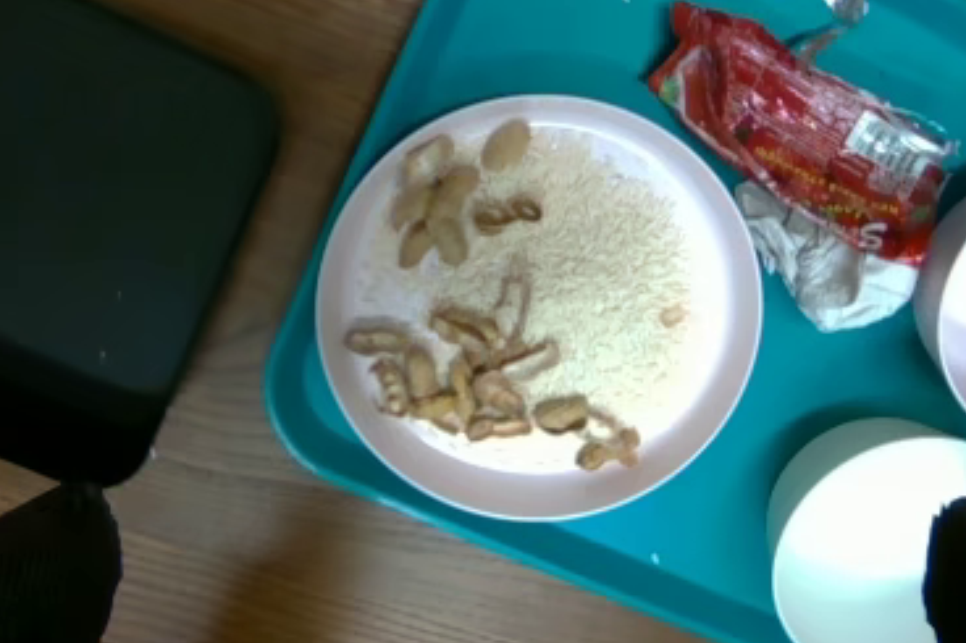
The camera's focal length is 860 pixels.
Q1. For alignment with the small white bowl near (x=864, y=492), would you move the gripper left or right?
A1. right

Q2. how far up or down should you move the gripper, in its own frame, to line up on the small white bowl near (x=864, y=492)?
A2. down: 20.4 cm

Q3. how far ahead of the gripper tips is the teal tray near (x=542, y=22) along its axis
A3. roughly 28.1 cm

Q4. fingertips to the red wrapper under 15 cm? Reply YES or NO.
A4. NO

